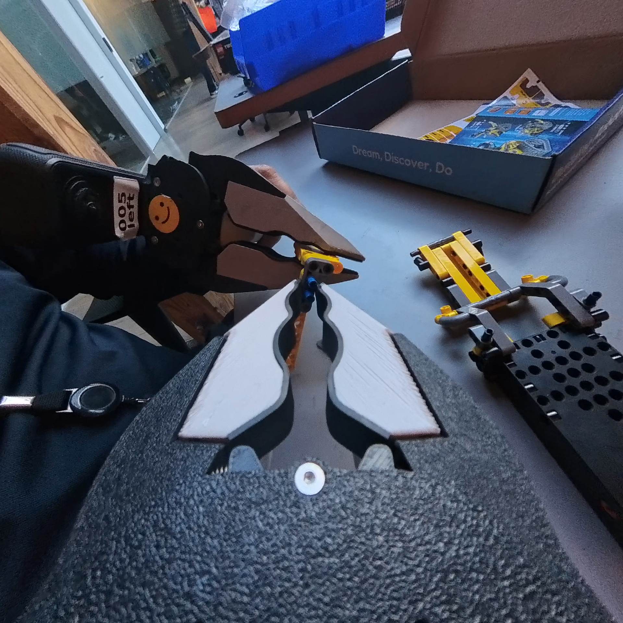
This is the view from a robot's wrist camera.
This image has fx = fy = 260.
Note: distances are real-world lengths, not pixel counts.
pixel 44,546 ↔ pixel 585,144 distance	501 millimeters.
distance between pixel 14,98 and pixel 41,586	821 millimeters.
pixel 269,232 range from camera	176 millimeters.
